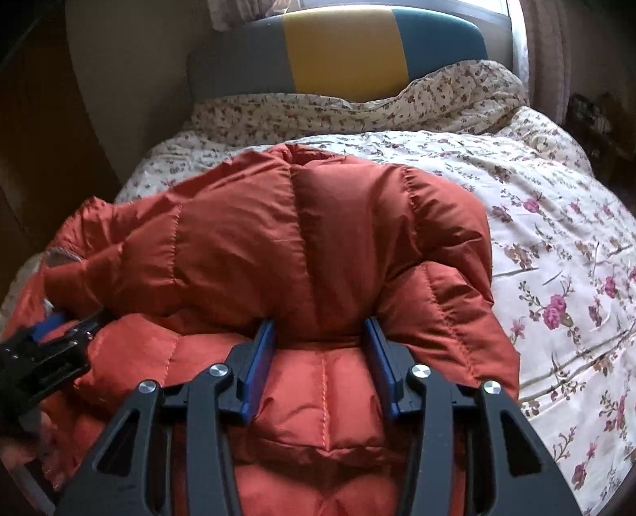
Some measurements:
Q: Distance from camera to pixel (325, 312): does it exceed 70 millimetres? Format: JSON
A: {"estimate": true}
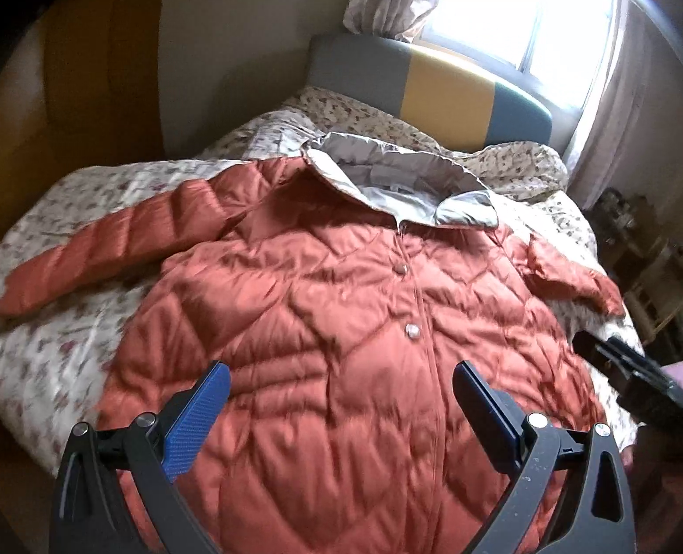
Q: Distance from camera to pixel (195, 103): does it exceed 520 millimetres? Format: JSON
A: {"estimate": true}
